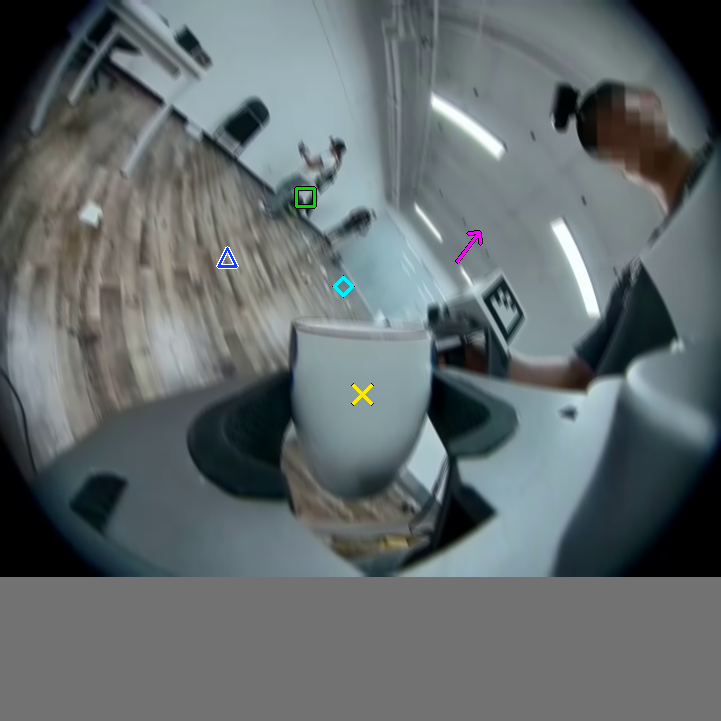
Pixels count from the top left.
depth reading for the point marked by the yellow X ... 5 cm
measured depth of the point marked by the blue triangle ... 111 cm
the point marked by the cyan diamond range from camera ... 407 cm
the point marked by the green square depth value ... 378 cm
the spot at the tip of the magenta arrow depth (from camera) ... 391 cm
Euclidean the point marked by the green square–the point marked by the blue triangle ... 333 cm
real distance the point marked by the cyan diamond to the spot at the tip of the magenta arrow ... 387 cm
